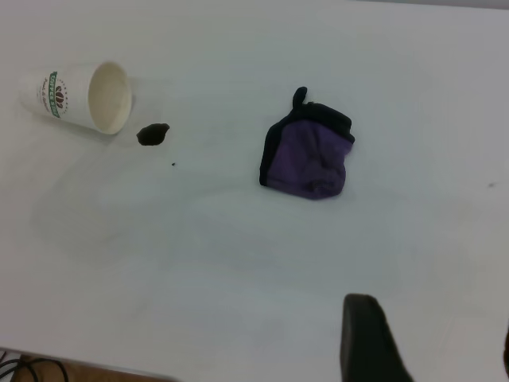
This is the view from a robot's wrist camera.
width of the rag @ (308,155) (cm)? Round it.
10 cm
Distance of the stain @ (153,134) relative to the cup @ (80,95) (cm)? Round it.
10 cm
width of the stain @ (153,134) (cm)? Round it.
4 cm
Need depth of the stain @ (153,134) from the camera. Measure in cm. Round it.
62 cm
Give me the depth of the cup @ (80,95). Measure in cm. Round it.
56 cm
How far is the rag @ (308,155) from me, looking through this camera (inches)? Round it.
22 in
